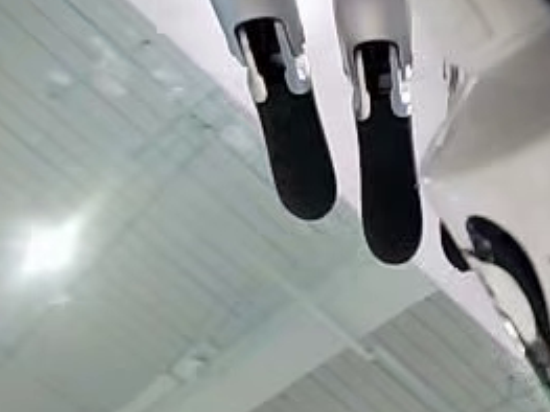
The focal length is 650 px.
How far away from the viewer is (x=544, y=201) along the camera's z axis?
0.070m

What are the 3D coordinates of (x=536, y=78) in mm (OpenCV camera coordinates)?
(29, -14, 69)

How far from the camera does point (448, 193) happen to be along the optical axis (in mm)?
78

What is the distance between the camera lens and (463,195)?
76 millimetres

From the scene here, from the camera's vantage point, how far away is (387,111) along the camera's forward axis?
0.537ft

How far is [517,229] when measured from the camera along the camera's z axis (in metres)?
0.068

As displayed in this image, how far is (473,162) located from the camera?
2.91 inches

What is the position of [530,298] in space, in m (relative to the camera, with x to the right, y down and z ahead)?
(0.032, 0.012, 0.079)

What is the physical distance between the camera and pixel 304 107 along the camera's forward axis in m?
0.167

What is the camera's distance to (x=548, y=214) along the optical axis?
7.0 centimetres

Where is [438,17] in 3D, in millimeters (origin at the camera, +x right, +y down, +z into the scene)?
(19, -23, 76)

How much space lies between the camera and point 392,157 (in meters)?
0.167
